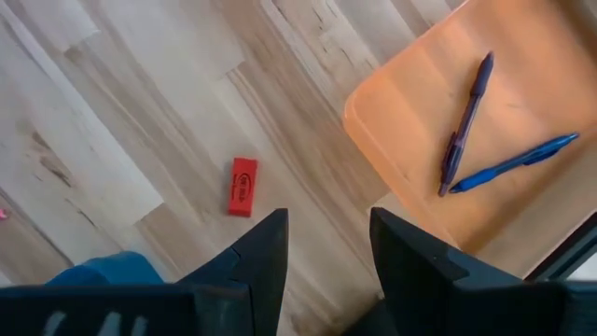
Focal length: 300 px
Operator: Fingertip proximity: the orange bin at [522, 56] or the red eraser? Format: JSON
Robot: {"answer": "red eraser"}
